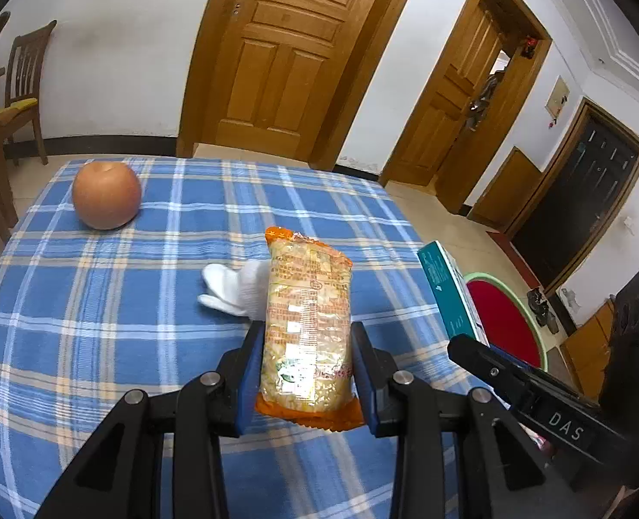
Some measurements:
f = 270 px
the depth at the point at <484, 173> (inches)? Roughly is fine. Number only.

76

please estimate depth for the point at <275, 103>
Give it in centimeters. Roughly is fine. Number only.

144

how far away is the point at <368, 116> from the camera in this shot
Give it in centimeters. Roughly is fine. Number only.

142

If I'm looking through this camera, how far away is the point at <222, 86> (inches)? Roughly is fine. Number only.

50

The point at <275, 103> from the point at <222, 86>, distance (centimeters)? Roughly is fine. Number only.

36

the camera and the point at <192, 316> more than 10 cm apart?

yes

